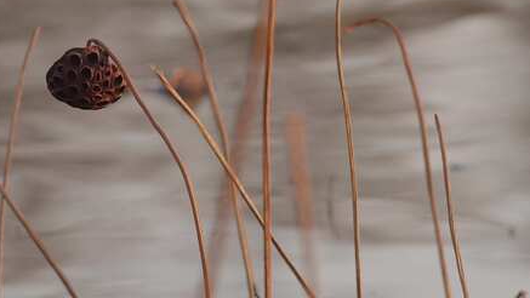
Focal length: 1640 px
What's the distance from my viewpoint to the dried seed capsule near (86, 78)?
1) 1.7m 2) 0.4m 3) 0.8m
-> 1
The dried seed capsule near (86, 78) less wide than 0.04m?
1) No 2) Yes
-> 1
